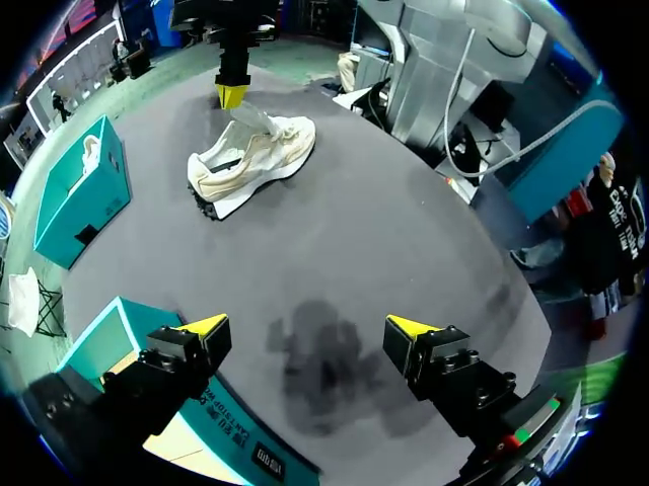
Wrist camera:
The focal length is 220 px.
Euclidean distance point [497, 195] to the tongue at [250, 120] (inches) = 69.2
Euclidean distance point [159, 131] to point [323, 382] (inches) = 30.4
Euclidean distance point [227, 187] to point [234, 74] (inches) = 7.2
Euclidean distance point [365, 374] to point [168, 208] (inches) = 18.7
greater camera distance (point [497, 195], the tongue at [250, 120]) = point [497, 195]
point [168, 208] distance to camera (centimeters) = 36.2
